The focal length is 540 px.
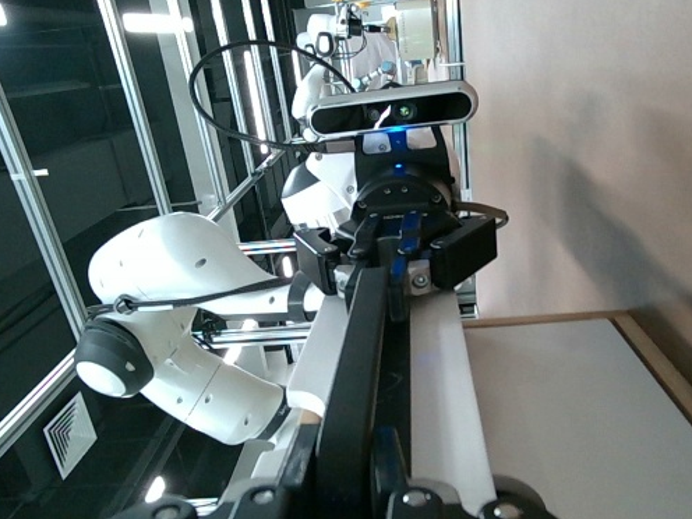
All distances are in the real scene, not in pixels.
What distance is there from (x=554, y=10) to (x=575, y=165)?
0.148 metres

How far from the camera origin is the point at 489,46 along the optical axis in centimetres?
86.3

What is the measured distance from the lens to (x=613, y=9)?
33.8 cm

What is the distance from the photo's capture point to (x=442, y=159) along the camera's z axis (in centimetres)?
37.0

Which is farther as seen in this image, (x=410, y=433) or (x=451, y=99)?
(x=451, y=99)

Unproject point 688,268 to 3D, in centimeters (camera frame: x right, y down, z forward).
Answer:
(17.8, 0.5, 26.6)

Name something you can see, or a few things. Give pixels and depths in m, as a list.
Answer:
- handle (363, 359): 0.176 m

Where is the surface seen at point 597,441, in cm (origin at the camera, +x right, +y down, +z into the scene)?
(11.8, 8.6, 24.4)

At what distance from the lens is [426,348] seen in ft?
0.780

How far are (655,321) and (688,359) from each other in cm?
4.2

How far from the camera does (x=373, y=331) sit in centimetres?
19.3

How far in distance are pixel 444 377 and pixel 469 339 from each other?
14.1cm

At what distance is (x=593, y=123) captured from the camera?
39.7cm

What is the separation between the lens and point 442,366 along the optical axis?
0.739ft

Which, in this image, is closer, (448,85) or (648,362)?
(648,362)

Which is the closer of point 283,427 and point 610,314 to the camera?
point 610,314

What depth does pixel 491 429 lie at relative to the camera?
264 mm

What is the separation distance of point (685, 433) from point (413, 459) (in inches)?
5.93
